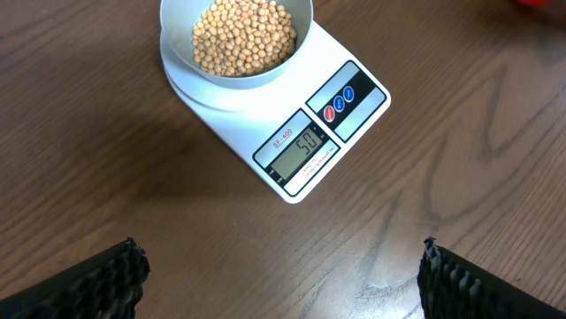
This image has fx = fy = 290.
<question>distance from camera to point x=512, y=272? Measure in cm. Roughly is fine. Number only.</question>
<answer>28</answer>
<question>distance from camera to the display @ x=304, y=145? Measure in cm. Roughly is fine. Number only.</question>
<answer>27</answer>
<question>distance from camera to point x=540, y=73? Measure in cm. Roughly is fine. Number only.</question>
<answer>32</answer>
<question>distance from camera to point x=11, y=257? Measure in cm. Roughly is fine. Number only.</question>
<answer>26</answer>
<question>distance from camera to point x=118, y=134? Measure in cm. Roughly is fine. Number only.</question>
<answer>28</answer>
